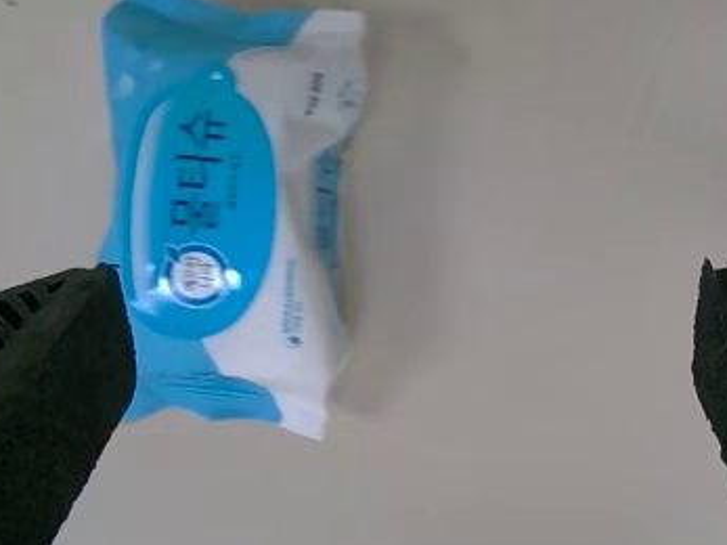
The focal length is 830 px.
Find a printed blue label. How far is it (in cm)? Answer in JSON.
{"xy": [200, 204], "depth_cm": 24.7}
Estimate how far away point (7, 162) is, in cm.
29.9
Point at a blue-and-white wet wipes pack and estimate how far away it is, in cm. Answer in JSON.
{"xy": [231, 103], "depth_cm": 25.1}
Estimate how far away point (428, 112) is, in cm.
31.2
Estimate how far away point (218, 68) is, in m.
0.25
